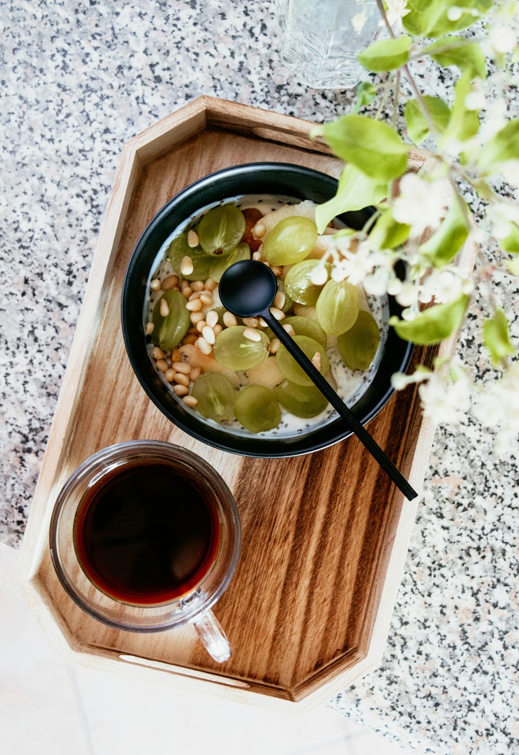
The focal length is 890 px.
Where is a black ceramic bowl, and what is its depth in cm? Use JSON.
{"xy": [140, 291], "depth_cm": 46.9}
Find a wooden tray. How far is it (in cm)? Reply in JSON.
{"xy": [280, 504], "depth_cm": 48.1}
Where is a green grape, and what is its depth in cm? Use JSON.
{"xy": [359, 342], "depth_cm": 45.8}
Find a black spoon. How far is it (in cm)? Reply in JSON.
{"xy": [257, 303], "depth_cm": 45.2}
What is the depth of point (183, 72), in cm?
52.5
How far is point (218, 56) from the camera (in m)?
0.52
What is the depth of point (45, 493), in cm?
46.4
